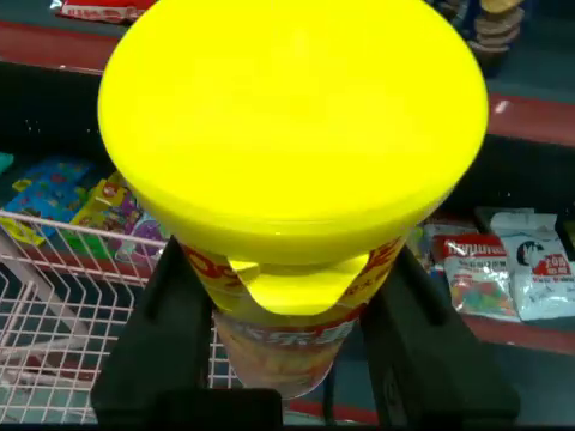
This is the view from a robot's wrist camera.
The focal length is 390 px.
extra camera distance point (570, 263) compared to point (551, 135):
0.389 m.
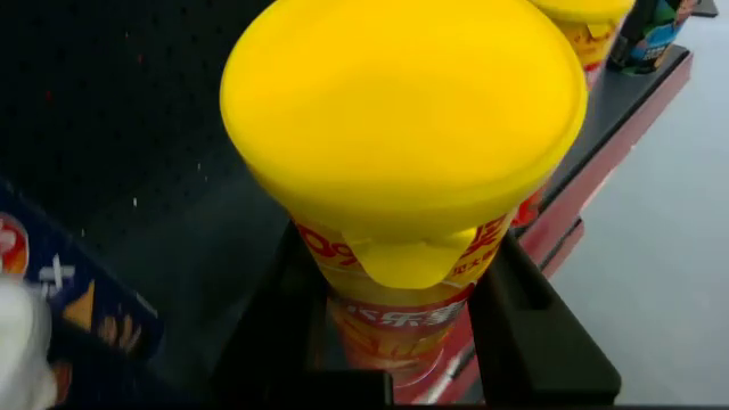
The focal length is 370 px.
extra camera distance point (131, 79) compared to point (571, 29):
0.115 m.
